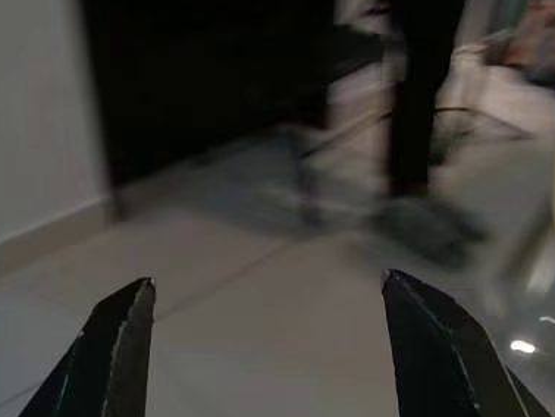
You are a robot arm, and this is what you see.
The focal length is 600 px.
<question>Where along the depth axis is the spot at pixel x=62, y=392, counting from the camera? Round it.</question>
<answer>7 centimeters.</answer>
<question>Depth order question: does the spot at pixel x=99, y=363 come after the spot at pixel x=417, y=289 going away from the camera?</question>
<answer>No.</answer>
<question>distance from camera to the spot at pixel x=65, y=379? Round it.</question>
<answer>8 centimeters.</answer>
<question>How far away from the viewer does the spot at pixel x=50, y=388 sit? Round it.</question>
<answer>8 centimeters.</answer>
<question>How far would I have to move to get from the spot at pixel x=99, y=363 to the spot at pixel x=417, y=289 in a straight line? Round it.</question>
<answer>5 centimeters.</answer>
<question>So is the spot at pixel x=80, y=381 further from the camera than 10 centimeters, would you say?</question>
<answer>No.</answer>
